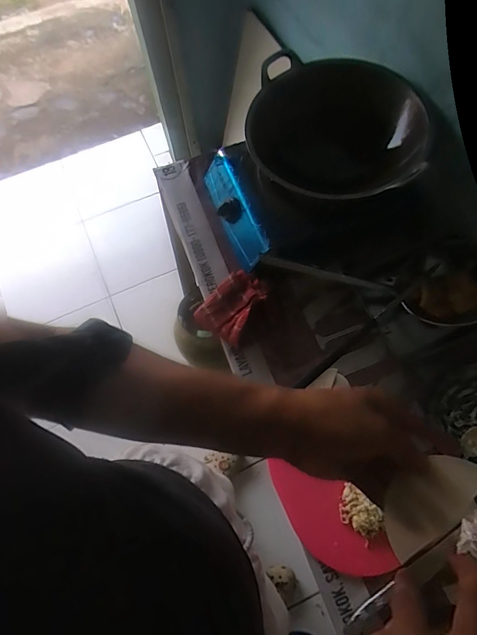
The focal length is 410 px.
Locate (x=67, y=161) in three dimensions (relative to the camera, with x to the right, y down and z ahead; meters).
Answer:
(-0.843, -0.768, 2.042)

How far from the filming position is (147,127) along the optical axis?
6.423 ft

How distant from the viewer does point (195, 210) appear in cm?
93.0

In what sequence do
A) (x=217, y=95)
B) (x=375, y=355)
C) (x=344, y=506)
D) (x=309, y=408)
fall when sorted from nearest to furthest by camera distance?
(x=309, y=408)
(x=344, y=506)
(x=375, y=355)
(x=217, y=95)

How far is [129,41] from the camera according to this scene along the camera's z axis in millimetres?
2316

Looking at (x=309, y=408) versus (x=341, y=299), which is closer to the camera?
(x=309, y=408)

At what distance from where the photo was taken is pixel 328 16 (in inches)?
51.92

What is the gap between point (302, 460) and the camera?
0.316m

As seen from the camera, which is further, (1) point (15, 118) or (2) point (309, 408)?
(1) point (15, 118)

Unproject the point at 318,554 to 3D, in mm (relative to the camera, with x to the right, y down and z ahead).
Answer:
(128, 381, 664)

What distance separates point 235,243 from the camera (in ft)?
2.860

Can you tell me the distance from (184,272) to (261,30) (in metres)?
0.861

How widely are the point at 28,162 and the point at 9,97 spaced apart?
2.197ft

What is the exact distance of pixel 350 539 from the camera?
25.95 inches

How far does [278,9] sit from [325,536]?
145.6 centimetres

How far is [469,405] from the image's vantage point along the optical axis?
724 mm

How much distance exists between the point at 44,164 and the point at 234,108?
38.78 inches

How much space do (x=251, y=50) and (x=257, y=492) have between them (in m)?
1.489

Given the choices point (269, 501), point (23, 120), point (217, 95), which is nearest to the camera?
point (269, 501)

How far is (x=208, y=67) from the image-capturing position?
4.952ft

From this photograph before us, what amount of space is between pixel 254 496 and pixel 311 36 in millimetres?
1522

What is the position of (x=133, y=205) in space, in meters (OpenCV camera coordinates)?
(-0.469, -0.500, 1.845)

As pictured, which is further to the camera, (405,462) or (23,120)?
(23,120)
